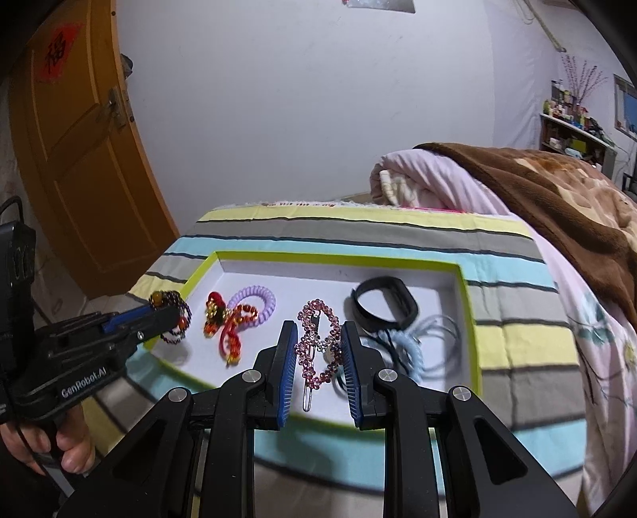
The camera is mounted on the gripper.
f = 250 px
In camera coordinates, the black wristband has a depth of 7.6 inches.
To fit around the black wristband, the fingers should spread 2.2 inches.
